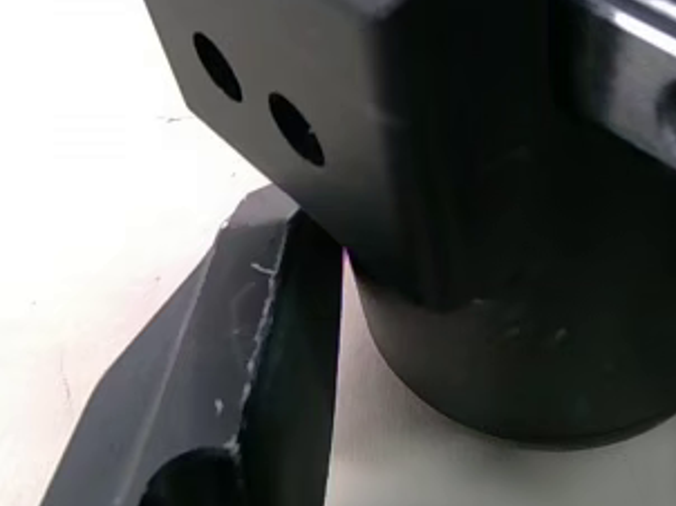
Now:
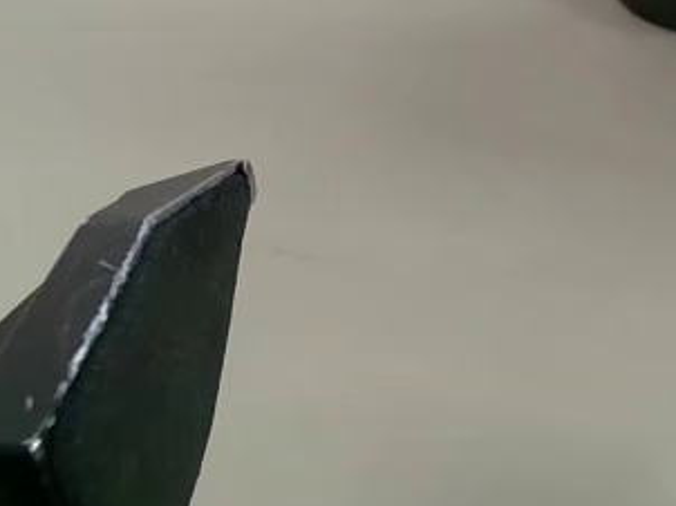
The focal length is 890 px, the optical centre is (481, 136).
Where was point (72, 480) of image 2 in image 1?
on the gripper
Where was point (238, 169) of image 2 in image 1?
on the gripper
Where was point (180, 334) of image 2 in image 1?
on the gripper
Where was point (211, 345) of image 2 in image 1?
on the gripper
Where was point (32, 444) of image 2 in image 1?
on the gripper
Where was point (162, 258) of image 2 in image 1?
on the gripper
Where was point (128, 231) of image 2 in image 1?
on the gripper
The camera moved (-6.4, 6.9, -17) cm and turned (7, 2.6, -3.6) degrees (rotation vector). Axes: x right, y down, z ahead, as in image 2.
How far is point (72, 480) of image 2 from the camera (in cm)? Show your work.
Match in image 1: it moves with the camera, so can't triangulate
Depth by eye ≈ 6.0 cm
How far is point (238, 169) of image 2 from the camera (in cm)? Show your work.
Match in image 1: it moves with the camera, so can't triangulate
Depth by eye ≈ 9.8 cm
